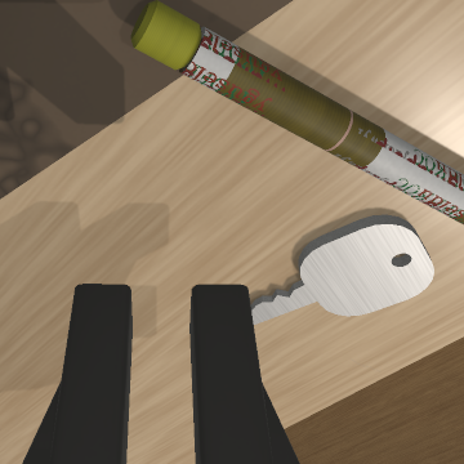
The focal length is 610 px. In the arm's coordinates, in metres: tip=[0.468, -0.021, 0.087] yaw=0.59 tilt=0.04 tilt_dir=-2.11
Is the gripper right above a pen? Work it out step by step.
Pen: pixel (330, 125)
Going straight down, the gripper lands at: (167, 188)
Error right in the picture ≈ 0.028 m
Error up in the picture ≈ 0.020 m
Picture right, in the arm's axes = (cos(yaw), sin(yaw)) = (cos(0.59), sin(0.59)) = (0.831, 0.556)
Picture up, in the arm's axes = (-sin(yaw), cos(yaw)) = (-0.556, 0.831)
Move = error right · picture right + error up · picture up = 0.028 · (0.831, 0.556) + 0.020 · (-0.556, 0.831) = (0.012, 0.032) m
Goal = tip + move = (0.468, -0.021) + (0.012, 0.032) = (0.480, 0.011) m
Length of the move = √(0.012² + 0.032²) = 0.034 m
Lined up (within 0.02 m)? 0.034 ≥ 0.02, so no
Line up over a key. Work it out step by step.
Key: pixel (356, 270)
Going straight down, the gripper lands at: (167, 188)
Error right in the picture ≈ 0.041 m
Error up in the picture ≈ -0.019 m
Picture right, in the arm's axes = (cos(yaw), sin(yaw)) = (cos(0.59), sin(0.59)) = (0.831, 0.556)
Picture up, in the arm's axes = (-sin(yaw), cos(yaw)) = (-0.556, 0.831)
Move = error right · picture right + error up · picture up = 0.041 · (0.831, 0.556) + (-0.019) · (-0.556, 0.831) = (0.045, 0.007) m
Goal = tip + move = (0.468, -0.021) + (0.045, 0.007) = (0.513, -0.014) m
Length of the move = √(0.045² + 0.007²) = 0.046 m
Lined up before moving (within 0.02 m)? 0.046 ≥ 0.02, so no
